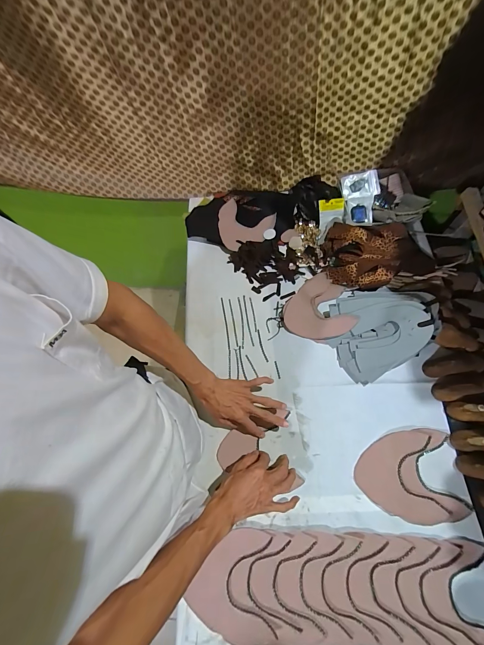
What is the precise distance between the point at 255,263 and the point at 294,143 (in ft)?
1.300

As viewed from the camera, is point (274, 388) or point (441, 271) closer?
point (274, 388)

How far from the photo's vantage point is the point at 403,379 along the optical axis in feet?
2.110

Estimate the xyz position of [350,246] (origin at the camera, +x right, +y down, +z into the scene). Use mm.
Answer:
(278, -195, 711)

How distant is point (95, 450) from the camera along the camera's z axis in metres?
0.255

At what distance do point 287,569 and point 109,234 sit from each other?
1.387 meters

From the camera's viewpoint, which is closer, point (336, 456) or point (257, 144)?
point (336, 456)

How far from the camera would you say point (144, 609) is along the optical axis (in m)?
0.329

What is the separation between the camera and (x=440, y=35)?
23.32 inches

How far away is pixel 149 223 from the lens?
4.025 ft

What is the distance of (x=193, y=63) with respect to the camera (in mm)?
661

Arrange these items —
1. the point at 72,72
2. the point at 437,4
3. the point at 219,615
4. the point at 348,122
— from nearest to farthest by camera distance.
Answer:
the point at 219,615
the point at 437,4
the point at 72,72
the point at 348,122

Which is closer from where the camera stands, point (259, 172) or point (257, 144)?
point (257, 144)

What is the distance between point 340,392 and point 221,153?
789 mm

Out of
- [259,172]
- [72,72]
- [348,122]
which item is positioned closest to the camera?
[72,72]

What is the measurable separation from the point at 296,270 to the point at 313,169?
0.393 meters

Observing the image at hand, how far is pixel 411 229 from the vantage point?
2.615 ft

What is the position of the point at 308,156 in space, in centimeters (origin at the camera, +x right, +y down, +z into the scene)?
(20.9, -52.3, 87.4)

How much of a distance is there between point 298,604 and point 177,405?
0.414m

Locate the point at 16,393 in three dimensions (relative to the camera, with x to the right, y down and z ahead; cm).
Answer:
(-15.2, 4.8, 18.6)

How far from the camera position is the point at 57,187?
97.4 centimetres

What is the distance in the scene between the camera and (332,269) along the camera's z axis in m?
0.730

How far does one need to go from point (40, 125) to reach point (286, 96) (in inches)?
28.21
